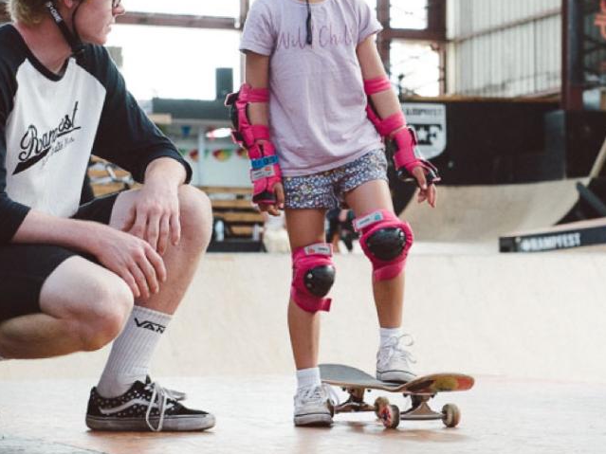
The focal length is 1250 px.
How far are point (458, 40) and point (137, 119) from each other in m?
24.7

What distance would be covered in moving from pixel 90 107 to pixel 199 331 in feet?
10.2

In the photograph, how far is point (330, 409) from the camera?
3.03 meters

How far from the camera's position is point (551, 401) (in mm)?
3537

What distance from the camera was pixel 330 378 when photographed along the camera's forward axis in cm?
330

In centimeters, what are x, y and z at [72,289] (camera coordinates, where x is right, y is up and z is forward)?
(-44, -12, 242)

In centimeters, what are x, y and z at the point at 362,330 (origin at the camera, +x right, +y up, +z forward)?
(28, -49, 593)

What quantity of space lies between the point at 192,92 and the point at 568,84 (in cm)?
792

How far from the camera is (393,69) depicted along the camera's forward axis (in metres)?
26.2

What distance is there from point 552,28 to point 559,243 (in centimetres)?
1108

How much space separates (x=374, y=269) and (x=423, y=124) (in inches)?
680

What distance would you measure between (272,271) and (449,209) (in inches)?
574

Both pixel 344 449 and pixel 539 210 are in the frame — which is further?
pixel 539 210

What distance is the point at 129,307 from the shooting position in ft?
8.20

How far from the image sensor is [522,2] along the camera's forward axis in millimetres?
24891

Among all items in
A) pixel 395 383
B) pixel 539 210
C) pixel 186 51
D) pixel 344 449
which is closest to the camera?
pixel 344 449

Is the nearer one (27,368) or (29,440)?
(29,440)

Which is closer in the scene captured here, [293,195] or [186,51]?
[293,195]

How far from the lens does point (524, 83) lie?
24745 millimetres

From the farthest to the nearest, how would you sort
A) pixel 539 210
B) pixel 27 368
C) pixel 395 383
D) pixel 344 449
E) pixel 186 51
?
pixel 186 51 → pixel 539 210 → pixel 27 368 → pixel 395 383 → pixel 344 449

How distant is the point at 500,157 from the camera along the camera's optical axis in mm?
21242

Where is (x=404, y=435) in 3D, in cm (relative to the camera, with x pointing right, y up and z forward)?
(23, -47, 279)

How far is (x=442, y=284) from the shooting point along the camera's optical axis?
20.4 feet
